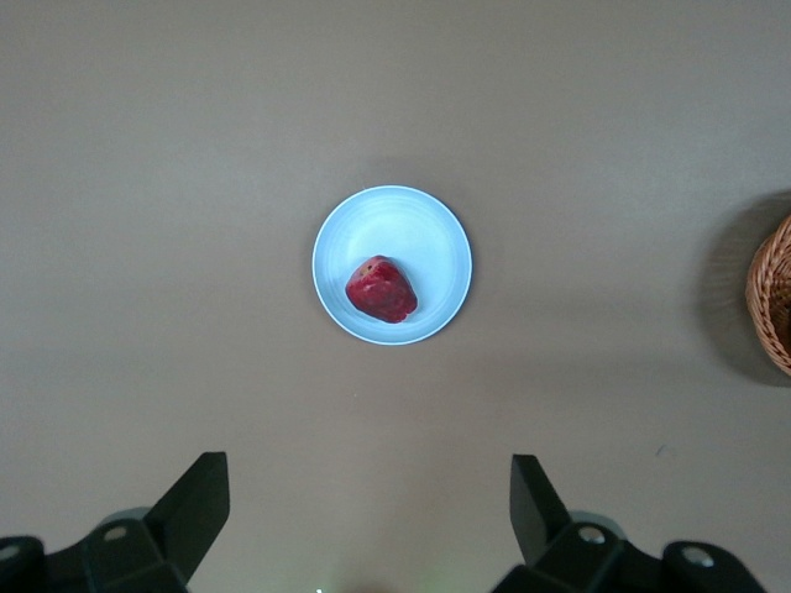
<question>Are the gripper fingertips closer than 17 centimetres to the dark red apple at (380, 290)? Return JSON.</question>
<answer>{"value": false}</answer>
